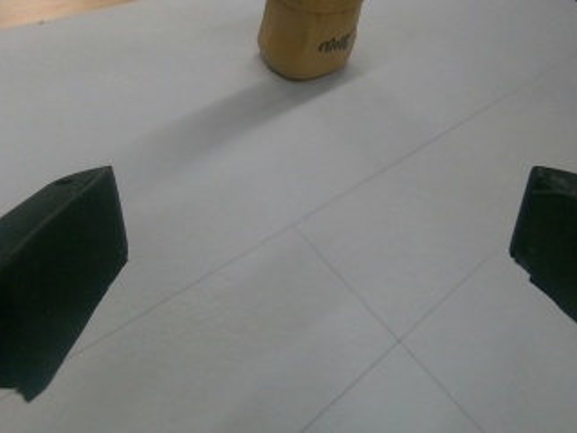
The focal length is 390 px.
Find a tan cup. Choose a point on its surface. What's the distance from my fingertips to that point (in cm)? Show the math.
Where the fingertips would meet: pixel (311, 199), depth ≈ 10.8 cm
Tan cup: pixel (309, 31), depth ≈ 30.0 cm
Forward = object depth - fingertip depth = 30.0 - 10.8 = 19.2 cm
Right of the fingertips ≈ 0.7 cm
Down from the fingertips ≈ -13.8 cm
Distance = sqrt(forward^2 + right^2 + down^2) = sqrt(19.2^2 + 0.7^2 + (-13.8)^2) = 23.7 cm
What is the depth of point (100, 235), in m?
0.077
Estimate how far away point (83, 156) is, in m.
0.260
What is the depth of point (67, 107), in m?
0.285
